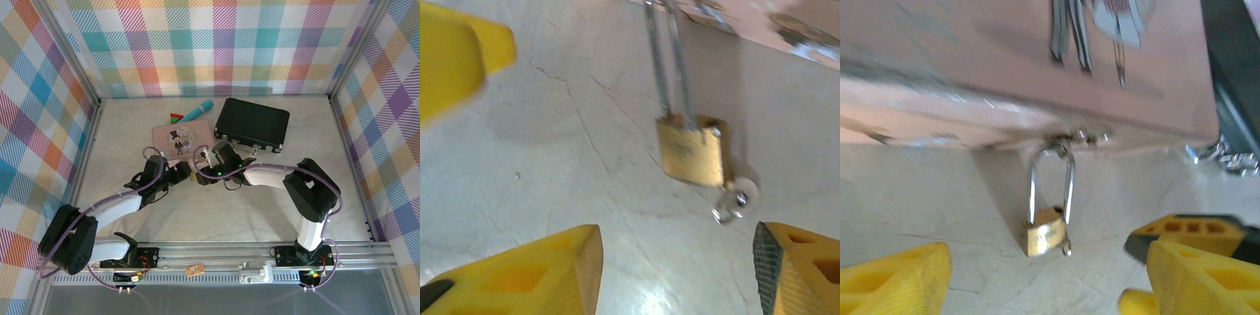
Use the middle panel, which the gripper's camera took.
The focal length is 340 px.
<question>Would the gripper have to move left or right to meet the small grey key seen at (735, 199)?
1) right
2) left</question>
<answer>1) right</answer>
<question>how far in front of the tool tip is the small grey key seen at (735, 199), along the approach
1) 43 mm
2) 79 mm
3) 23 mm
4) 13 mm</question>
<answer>1) 43 mm</answer>
